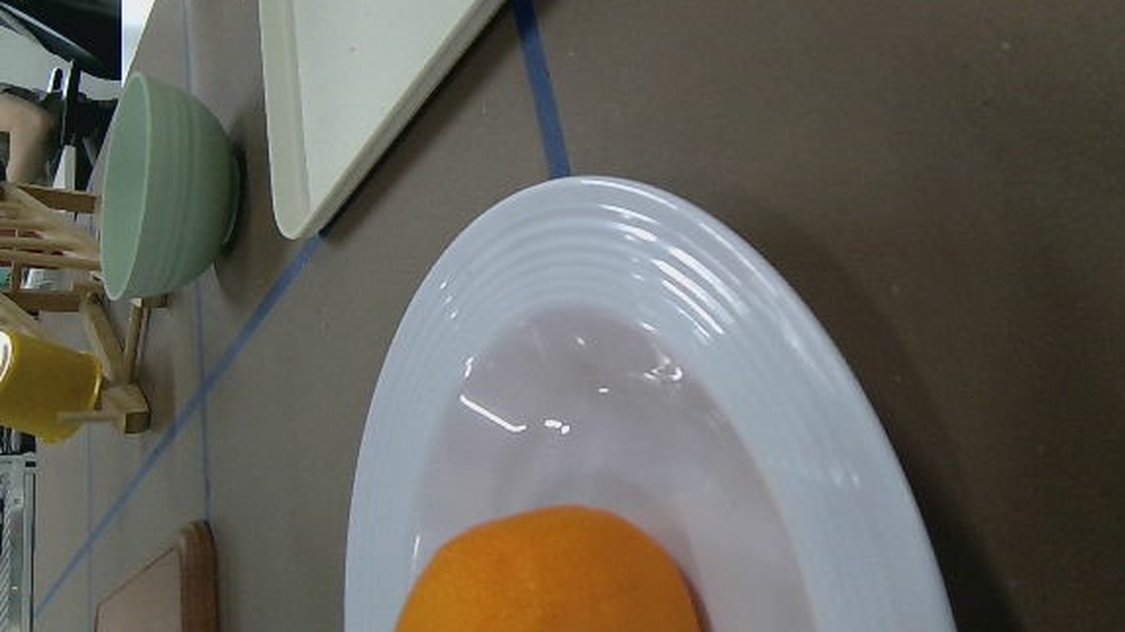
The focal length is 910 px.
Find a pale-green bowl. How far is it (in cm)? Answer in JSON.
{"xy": [171, 175], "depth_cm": 49.1}
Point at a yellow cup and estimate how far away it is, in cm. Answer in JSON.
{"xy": [50, 377], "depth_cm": 68.2}
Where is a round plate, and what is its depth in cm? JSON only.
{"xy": [599, 352], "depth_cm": 21.8}
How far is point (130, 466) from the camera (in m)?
0.737
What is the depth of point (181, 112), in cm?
50.7
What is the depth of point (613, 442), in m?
0.230
